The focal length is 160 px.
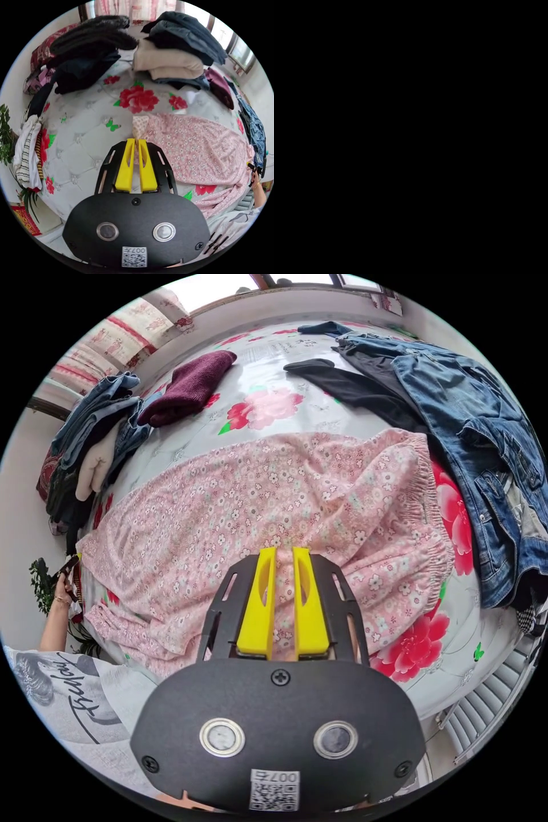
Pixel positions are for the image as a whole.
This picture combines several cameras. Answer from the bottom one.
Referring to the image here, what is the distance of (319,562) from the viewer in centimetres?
9.9

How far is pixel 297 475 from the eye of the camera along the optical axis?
17.7 cm

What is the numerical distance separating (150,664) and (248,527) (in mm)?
315

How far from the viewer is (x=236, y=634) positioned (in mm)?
64

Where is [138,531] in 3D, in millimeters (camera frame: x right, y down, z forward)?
(-260, -42, 243)

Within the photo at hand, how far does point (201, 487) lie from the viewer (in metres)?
0.213

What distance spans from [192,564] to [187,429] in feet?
1.034

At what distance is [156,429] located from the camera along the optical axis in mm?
322

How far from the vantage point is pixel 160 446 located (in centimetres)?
29.4

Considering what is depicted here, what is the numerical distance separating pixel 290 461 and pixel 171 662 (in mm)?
343

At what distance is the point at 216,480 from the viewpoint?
0.683 ft

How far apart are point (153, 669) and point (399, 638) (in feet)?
1.304

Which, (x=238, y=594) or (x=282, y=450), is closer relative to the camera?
(x=238, y=594)

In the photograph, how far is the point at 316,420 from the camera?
19.0 cm

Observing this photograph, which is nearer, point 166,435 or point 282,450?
point 282,450

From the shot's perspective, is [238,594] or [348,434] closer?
[238,594]

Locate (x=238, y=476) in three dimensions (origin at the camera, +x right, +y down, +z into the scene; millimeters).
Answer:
(-47, -103, 199)
